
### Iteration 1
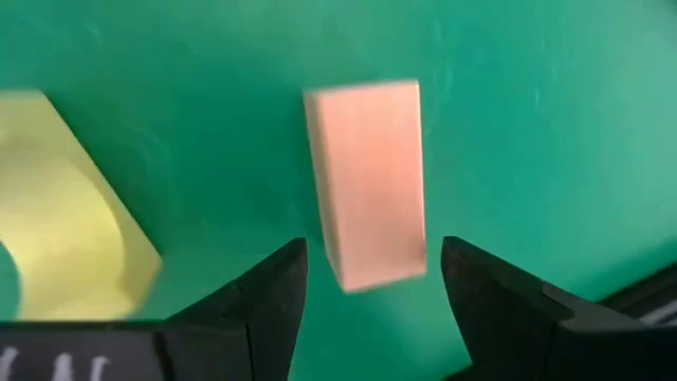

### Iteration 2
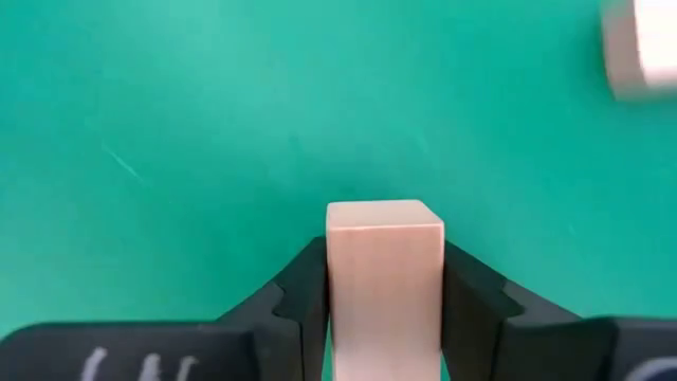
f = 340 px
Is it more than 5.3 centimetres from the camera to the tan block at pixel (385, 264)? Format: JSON {"estimate": true}
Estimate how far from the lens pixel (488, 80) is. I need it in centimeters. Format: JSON {"estimate_cm": 12.6}
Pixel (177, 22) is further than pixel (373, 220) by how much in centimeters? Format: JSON {"estimate_cm": 4.3}
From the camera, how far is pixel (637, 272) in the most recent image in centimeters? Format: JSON {"estimate_cm": 12.3}
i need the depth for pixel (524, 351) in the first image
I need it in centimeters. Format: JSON {"estimate_cm": 6.4}
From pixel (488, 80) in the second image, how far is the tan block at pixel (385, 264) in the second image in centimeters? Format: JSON {"estimate_cm": 8.6}
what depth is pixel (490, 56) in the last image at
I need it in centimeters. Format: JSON {"estimate_cm": 12.6}
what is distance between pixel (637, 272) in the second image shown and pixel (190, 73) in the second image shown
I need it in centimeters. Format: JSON {"estimate_cm": 18.0}
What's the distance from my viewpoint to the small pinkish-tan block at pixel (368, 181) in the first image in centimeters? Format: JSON {"estimate_cm": 8.5}
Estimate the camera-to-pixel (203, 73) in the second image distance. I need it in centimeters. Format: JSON {"estimate_cm": 12.6}
